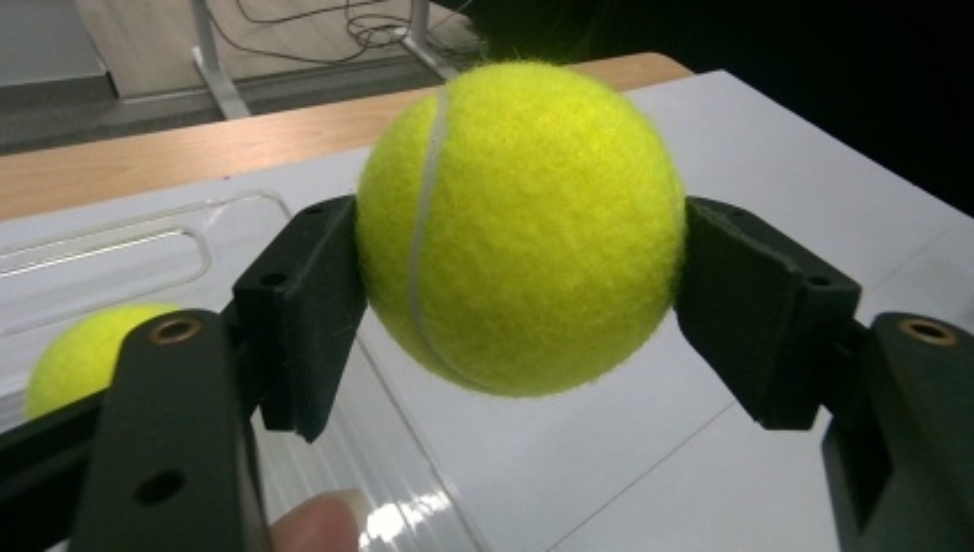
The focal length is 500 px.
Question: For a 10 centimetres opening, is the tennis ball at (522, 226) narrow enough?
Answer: Yes

